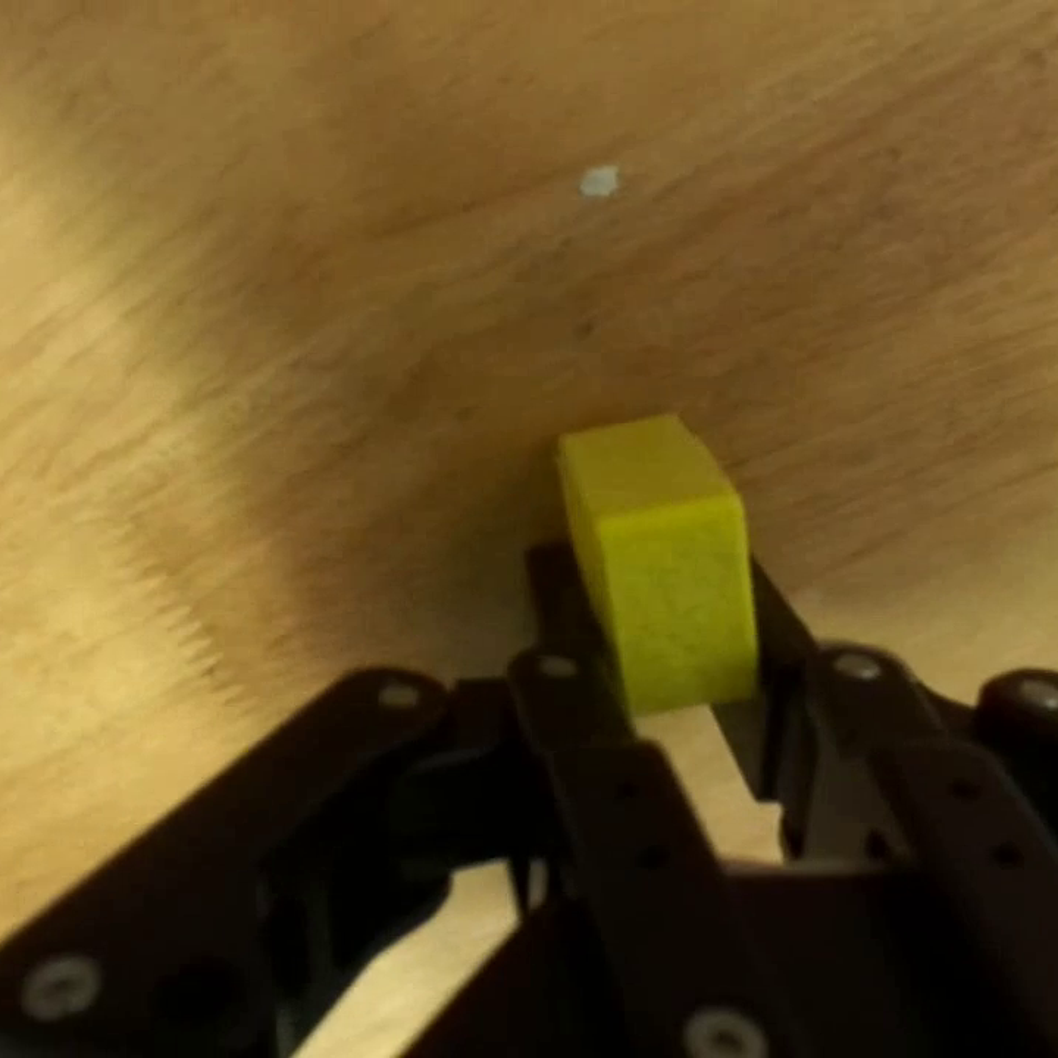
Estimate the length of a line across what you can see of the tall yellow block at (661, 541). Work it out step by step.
Actual size: about 4.2 cm
Edges: (637, 420), (694, 706)
Apparent size = sqrt((694 - 637)^2 + (706 - 420)^2) = 292 px
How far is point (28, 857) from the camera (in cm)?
18.7
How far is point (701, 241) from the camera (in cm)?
15.0
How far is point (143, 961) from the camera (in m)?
0.082
